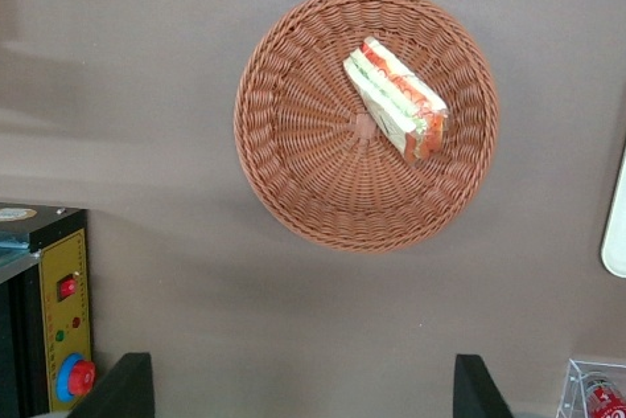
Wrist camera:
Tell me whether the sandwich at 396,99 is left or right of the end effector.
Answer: right
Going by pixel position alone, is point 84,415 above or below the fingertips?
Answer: below
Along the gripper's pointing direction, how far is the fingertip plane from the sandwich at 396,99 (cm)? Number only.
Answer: 37.2
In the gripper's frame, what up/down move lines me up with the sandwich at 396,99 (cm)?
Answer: 9.0 up
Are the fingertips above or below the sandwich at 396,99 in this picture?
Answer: below
